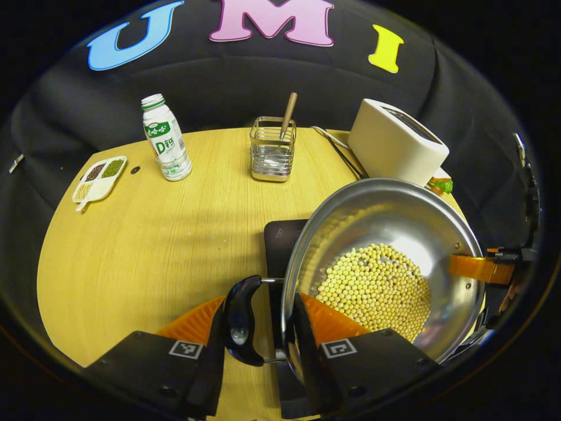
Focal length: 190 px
Please tell me the depth of point [298, 183] as seen from the camera. I'd estimate 35.6 cm.
what depth is point [113, 194] at Point [113, 194] sits about 30.3 cm away.
For the round wooden table at pixel [148, 245] and the black loop handle at pixel [241, 318], whose distance to the camera is larger? That's the round wooden table.
How far into the scene is the shiny round steel pot at pixel [381, 234], counting from the camera? The camera is 23.2 cm from the shiny round steel pot at pixel [381, 234].
the small white plastic drink bottle at pixel [165, 137] or point [339, 82] nearer to camera The small white plastic drink bottle at pixel [165, 137] is the nearer one.
If I'm looking through this camera, how far away is point [148, 105]? Roughly 19.4 cm.
whether point [212, 103] is farther from the viewer than point [194, 180] Yes.
Where along the depth axis is point [249, 288], counting from the camera? 12.6 cm from the camera.
